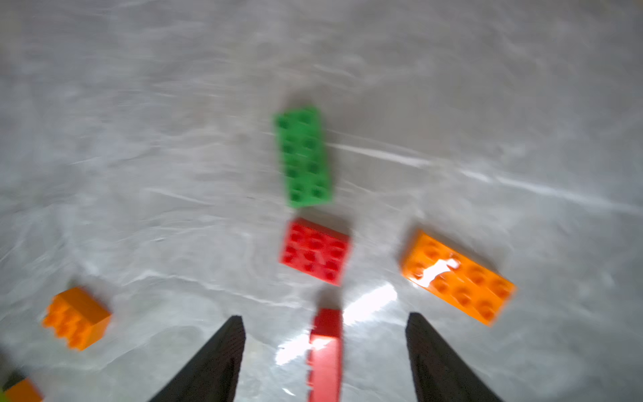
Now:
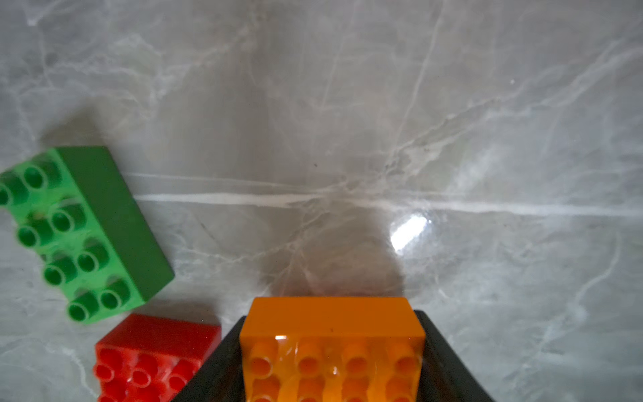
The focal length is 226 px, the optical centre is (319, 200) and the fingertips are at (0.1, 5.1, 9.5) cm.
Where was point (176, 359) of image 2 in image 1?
[330, 242]
